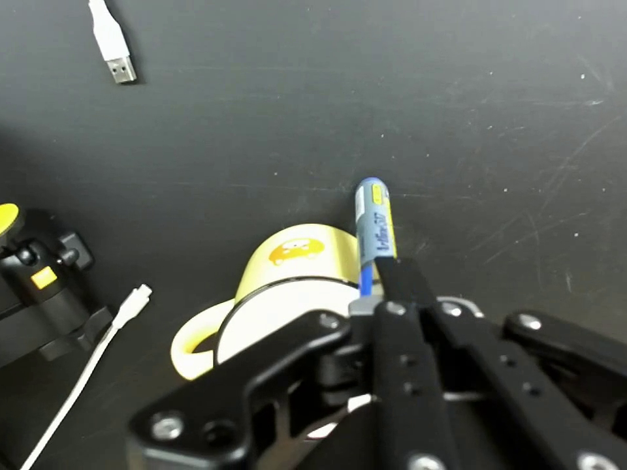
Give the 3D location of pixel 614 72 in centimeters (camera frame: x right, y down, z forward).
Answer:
(16.4, -8.9, 26.2)

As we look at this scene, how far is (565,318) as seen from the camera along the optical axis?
1.054 feet

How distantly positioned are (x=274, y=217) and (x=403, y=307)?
0.569 ft

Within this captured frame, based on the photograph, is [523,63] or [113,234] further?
[113,234]

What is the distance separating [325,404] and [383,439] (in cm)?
4.9

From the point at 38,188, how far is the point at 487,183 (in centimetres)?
26.7

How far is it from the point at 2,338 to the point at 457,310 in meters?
0.264

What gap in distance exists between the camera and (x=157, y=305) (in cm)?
31.6

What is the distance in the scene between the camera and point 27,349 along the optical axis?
0.919 ft

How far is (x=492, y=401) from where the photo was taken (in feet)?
0.300

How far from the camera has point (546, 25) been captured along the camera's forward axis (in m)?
0.254

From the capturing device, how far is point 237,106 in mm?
268

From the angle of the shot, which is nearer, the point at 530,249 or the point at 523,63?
the point at 523,63

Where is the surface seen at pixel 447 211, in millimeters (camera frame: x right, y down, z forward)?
(82, -14, 292)

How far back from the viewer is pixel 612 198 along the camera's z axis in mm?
290

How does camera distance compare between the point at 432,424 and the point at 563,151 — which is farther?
the point at 563,151

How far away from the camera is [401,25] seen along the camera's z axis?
25.3 cm

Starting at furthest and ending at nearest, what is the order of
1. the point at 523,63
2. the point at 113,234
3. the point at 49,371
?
1. the point at 49,371
2. the point at 113,234
3. the point at 523,63

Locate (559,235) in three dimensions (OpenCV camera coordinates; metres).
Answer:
(0.153, 0.000, 0.299)

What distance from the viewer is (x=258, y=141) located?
27.6 centimetres

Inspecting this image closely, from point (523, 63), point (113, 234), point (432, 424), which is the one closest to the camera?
point (432, 424)

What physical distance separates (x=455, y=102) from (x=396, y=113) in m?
0.033

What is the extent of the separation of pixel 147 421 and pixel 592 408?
0.311 ft
